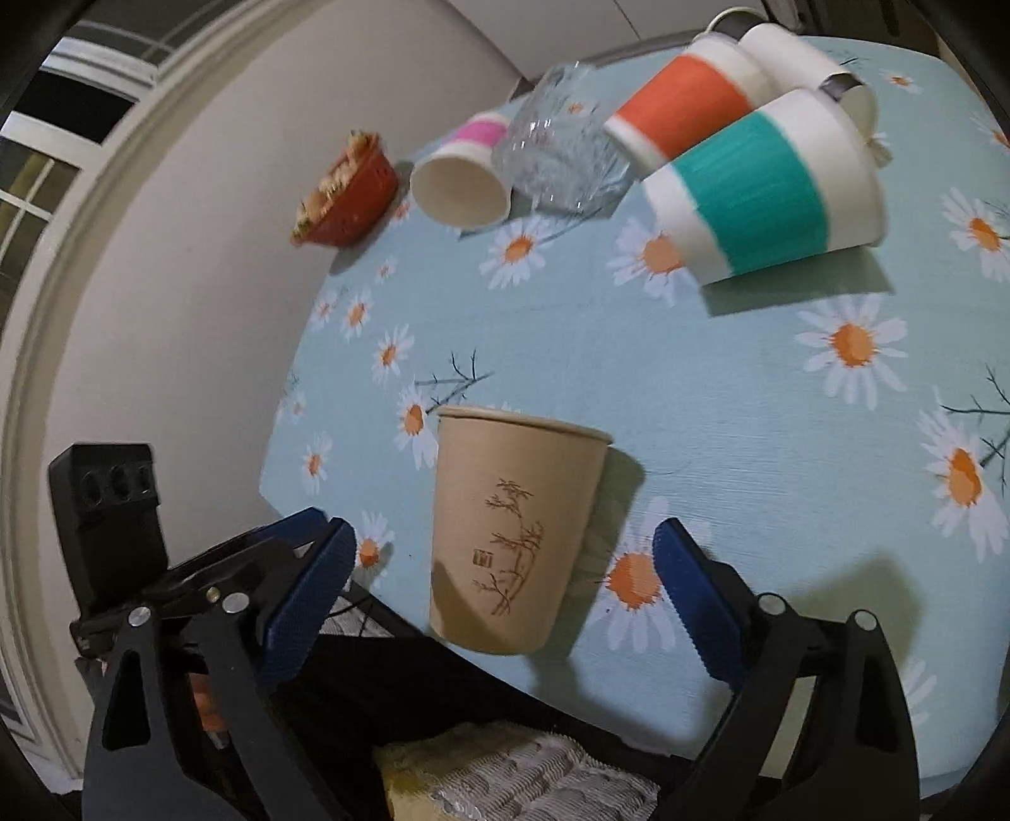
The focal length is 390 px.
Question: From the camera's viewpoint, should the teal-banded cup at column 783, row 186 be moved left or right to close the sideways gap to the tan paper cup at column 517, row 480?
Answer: left

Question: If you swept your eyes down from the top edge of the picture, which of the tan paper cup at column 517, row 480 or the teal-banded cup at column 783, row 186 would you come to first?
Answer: the teal-banded cup

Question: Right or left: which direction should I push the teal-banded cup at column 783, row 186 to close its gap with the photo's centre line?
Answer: left

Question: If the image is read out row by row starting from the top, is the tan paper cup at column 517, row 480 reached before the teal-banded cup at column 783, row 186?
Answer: no

